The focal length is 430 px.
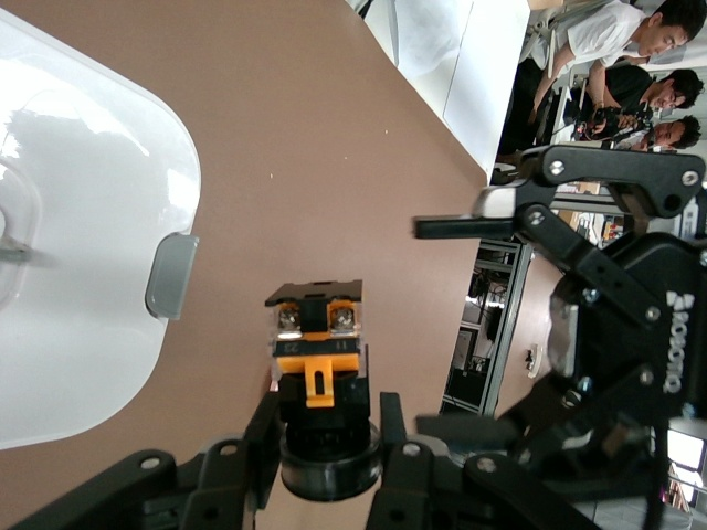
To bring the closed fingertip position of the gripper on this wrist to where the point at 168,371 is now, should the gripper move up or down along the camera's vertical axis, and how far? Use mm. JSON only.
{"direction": "down", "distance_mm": 58}

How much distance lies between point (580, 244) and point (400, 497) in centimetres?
12.8

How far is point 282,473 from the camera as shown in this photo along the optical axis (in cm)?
13.3

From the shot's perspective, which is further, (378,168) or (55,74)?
(378,168)

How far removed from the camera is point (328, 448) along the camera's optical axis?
0.127 m

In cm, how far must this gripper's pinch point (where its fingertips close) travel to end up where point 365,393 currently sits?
4.6

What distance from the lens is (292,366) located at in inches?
4.96

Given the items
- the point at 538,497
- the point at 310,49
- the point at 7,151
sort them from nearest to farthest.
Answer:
1. the point at 538,497
2. the point at 7,151
3. the point at 310,49

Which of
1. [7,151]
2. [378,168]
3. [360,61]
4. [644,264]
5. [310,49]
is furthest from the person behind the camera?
[378,168]

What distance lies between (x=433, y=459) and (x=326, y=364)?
0.039 m

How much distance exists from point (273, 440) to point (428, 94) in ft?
2.874

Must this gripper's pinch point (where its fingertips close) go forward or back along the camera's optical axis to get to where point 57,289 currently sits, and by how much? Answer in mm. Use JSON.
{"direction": "forward", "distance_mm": 92}

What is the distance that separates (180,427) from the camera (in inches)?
20.86

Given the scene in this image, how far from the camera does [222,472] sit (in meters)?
0.108

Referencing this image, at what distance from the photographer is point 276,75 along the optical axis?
556 mm

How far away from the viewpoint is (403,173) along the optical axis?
33.99 inches

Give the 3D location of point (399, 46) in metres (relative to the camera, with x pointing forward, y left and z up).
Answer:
(0.769, -0.076, 0.403)

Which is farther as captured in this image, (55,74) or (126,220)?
(126,220)

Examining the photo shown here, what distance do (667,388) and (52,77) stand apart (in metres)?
0.341

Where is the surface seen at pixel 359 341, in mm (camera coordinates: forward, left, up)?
(130, -1, -22)

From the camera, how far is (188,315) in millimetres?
511

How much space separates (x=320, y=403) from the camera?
0.407ft

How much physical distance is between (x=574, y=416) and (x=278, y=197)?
492 millimetres

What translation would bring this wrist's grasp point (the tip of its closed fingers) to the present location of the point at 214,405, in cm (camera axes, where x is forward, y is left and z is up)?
(40.4, 17.9, -11.9)

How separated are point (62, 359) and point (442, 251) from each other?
920 mm

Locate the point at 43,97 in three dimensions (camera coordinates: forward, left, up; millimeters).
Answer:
(234, 172, 95)

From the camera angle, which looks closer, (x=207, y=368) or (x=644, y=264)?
(x=644, y=264)
